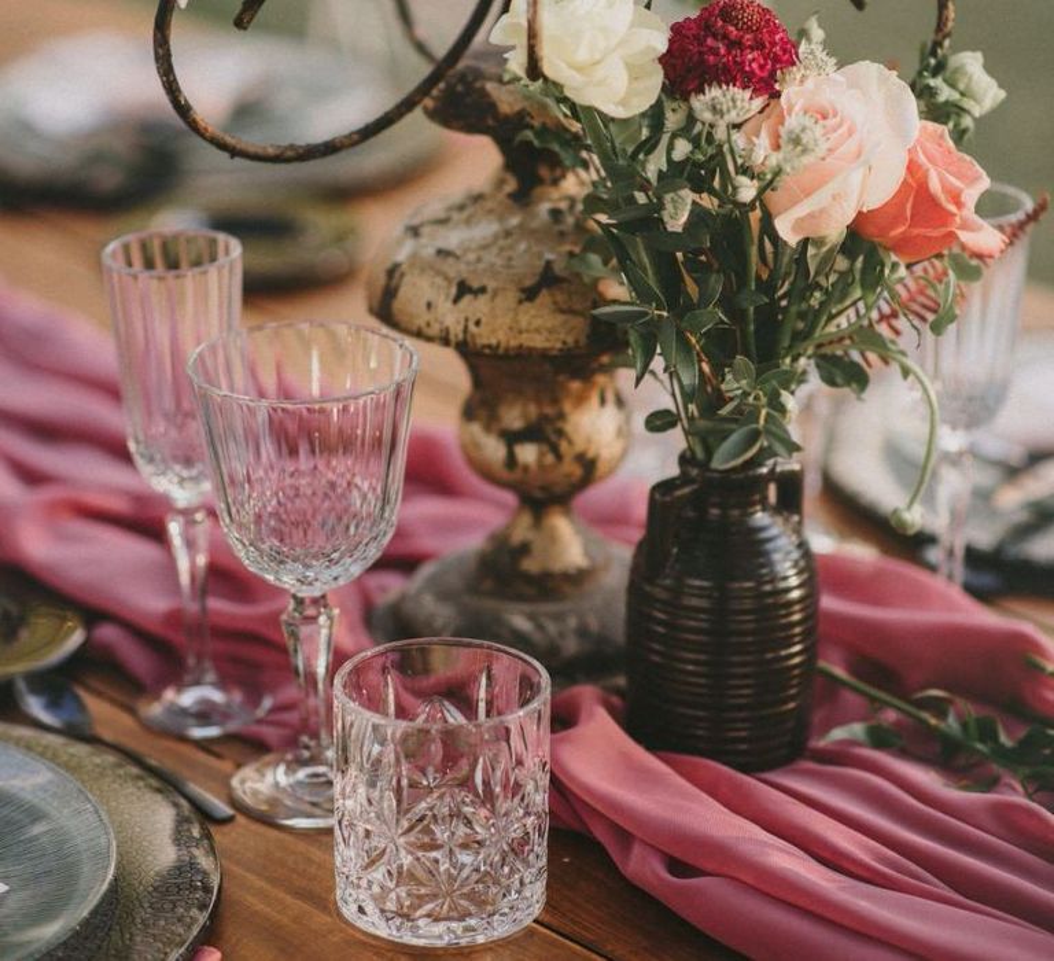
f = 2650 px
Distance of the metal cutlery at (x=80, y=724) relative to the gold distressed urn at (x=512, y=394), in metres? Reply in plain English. roughly 0.230m
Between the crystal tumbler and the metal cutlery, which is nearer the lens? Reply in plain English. The crystal tumbler is nearer the lens.
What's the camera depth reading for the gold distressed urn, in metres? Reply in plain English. Maybe 1.137m.
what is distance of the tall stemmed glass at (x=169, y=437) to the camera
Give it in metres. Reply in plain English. Looks like 1.125m.
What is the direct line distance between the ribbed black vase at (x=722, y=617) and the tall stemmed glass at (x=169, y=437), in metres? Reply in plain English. They're about 0.258m apart.
